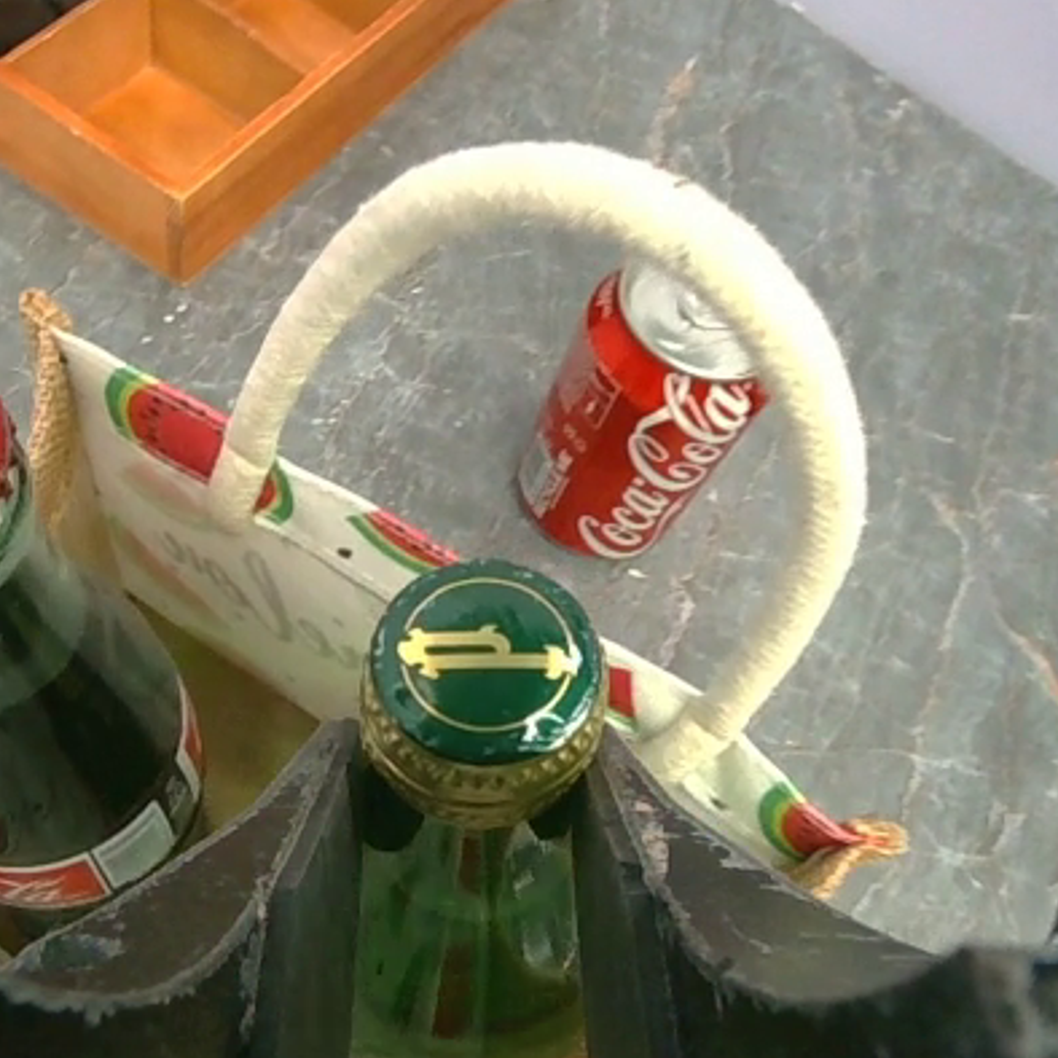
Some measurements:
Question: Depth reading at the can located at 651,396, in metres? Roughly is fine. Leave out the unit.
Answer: 0.31

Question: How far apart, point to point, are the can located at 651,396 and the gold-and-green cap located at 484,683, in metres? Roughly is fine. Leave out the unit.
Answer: 0.22

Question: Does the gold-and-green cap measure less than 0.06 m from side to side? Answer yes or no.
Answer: yes

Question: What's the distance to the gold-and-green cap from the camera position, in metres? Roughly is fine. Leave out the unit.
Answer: 0.11

